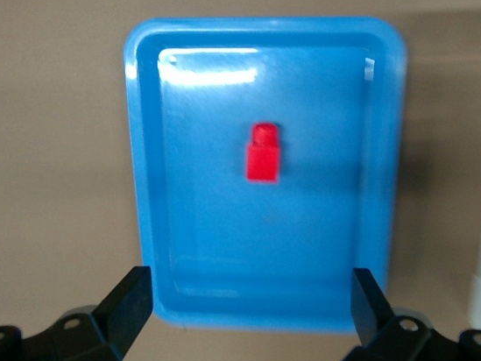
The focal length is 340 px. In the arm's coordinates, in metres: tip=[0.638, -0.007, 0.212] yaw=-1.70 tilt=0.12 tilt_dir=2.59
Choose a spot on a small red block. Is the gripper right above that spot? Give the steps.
Small red block: pixel (263, 153)
Spot straight below the gripper: (272, 178)
Offset right in the image ≈ -0.007 m
Offset up in the image ≈ 0.034 m
Image right, in the arm's axes = (cos(yaw), sin(yaw)) = (cos(-1.70), sin(-1.70)) = (-0.129, -0.992)
Image up, in the arm's axes = (-sin(yaw), cos(yaw)) = (0.992, -0.129)
Move = offset right * image right + offset up * image up = -0.007 * (-0.129, -0.992) + 0.034 * (0.992, -0.129) = (0.035, 0.003) m
Goal = tip + move = (0.638, -0.007) + (0.035, 0.003) = (0.673, -0.004) m
Distance to move = sqrt(0.035^2 + 0.003^2) = 0.035 m
Lined up (within 0.02 m)? 0.035 >= 0.02, so no
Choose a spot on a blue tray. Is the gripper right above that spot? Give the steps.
Blue tray: pixel (201, 226)
Spot straight below the gripper: (272, 178)
Offset right in the image ≈ -0.083 m
Offset up in the image ≈ -0.056 m
Image right, in the arm's axes = (cos(yaw), sin(yaw)) = (cos(-1.70), sin(-1.70)) = (-0.129, -0.992)
Image up, in the arm's axes = (-sin(yaw), cos(yaw)) = (0.992, -0.129)
Move = offset right * image right + offset up * image up = -0.083 * (-0.129, -0.992) + (-0.056) * (0.992, -0.129) = (-0.045, 0.090) m
Goal = tip + move = (0.638, -0.007) + (-0.045, 0.090) = (0.593, 0.083) m
Distance to move = sqrt((-0.045)^2 + 0.090^2) = 0.101 m
Lined up (within 0.02 m)? 0.101 >= 0.02, so no
